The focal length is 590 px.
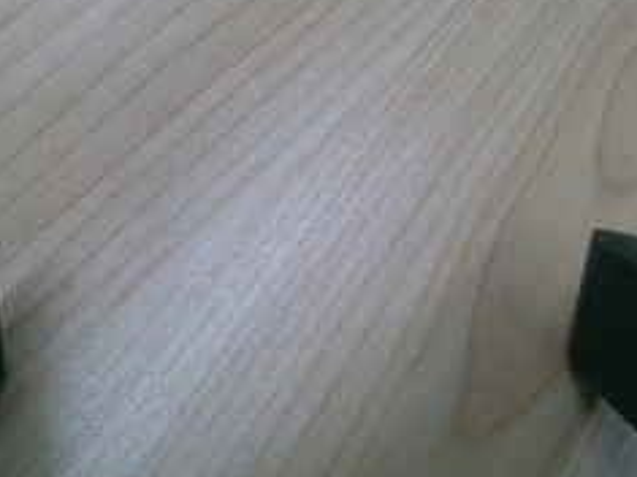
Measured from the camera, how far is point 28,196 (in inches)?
4.06

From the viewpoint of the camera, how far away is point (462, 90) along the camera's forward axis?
12.7 centimetres

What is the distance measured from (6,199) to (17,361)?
0.102 ft

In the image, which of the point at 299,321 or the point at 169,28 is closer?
the point at 299,321

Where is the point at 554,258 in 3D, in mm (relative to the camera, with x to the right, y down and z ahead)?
(42, 4, 114)

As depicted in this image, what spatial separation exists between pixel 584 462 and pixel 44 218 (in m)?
0.098

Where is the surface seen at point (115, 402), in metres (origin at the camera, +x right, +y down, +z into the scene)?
(-0.033, 0.026, 0.091)

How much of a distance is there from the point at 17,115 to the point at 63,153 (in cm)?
1.4

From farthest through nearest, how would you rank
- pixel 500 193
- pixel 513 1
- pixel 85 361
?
pixel 513 1 → pixel 500 193 → pixel 85 361

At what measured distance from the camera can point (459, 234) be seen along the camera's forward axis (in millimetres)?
113

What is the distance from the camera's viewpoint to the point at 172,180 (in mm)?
109

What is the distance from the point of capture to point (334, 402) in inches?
3.83

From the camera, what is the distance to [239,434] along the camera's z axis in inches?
3.65

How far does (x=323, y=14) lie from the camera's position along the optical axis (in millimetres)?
131

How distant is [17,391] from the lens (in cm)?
9.0

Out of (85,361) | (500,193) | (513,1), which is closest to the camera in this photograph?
(85,361)

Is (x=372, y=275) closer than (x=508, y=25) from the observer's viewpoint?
Yes

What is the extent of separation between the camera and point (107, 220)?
10.4 centimetres

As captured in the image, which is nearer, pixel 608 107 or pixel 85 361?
pixel 85 361

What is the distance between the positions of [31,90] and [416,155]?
0.079m

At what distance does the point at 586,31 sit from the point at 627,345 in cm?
8.3

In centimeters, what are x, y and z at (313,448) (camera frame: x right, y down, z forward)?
(-0.1, 3.3, 9.4)
